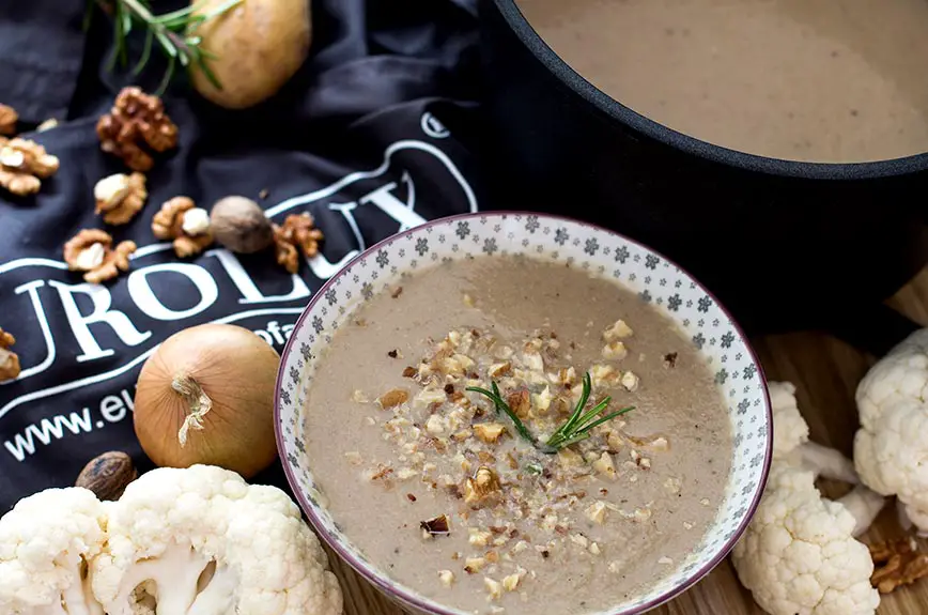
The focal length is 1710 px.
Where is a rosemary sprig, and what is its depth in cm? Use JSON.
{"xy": [570, 425], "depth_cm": 58.7}
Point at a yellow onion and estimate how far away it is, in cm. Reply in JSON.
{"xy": [209, 400], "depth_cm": 62.0}
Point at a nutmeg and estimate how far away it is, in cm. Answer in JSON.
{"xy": [241, 225], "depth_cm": 68.4}
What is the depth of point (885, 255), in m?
0.642
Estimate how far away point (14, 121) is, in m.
0.725
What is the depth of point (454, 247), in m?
0.641
